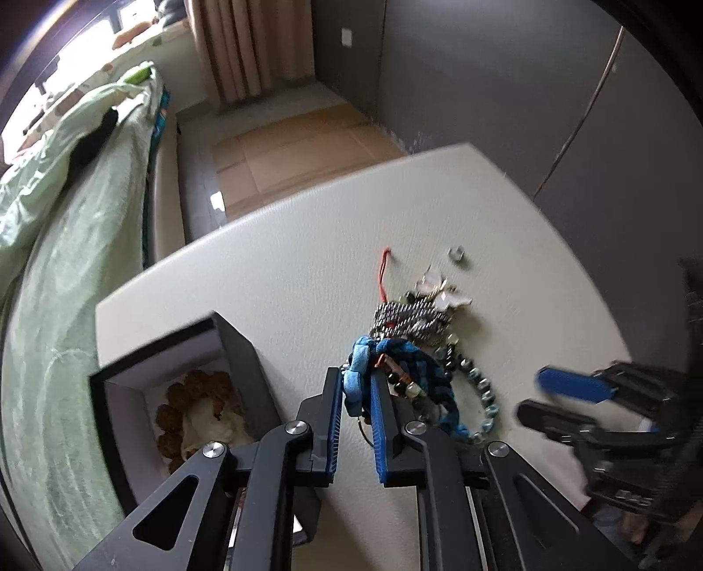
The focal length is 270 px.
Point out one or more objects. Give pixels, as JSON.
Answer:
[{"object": "blue braided cord bracelet", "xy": [398, 357]}]

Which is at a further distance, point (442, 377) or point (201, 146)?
point (201, 146)

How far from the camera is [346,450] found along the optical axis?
146mm

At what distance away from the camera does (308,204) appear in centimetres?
21.5

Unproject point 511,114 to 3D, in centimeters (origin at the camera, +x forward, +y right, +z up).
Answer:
(43.4, 37.0, 44.9)

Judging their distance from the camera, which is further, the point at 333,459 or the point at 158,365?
the point at 158,365

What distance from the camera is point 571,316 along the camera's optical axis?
6.96 inches

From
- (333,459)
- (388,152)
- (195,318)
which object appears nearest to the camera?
(333,459)

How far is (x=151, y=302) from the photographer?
0.18 m

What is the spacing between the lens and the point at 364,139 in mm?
920

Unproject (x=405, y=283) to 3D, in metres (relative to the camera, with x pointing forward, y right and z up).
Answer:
(0.189, 0.037, 0.016)

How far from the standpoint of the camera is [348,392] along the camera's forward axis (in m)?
0.11

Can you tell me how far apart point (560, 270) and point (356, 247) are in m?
0.19

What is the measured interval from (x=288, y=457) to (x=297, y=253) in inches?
6.11

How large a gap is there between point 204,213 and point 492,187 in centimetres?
86.8

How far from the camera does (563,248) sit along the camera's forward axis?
7.92 inches

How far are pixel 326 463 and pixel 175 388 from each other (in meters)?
0.13

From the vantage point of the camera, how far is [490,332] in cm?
17.5
